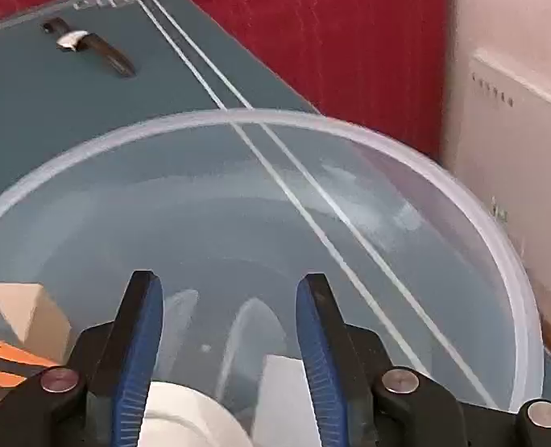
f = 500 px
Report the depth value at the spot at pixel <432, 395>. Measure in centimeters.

Approximately 7.8 cm

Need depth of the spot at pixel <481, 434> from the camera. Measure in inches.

Approximately 3.0 in

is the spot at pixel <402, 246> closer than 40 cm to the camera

Yes

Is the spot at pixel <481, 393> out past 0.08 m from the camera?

Yes

